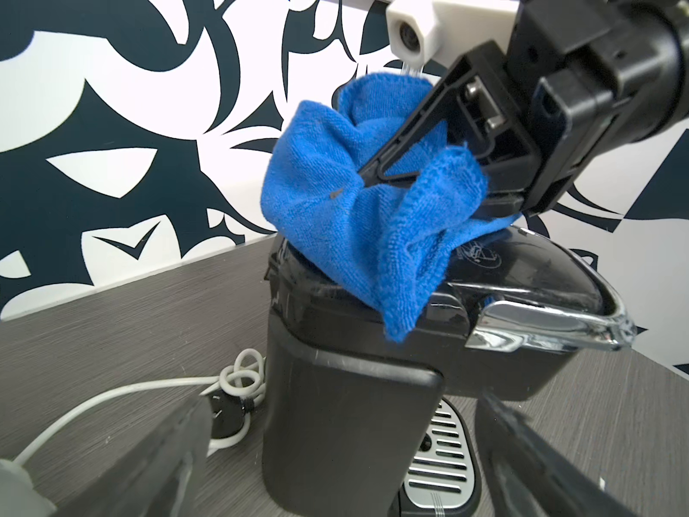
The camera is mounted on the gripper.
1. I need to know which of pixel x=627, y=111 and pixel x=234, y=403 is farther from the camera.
pixel x=234, y=403
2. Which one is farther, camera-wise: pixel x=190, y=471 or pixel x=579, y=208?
pixel x=579, y=208
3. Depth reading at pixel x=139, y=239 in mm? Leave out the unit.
446
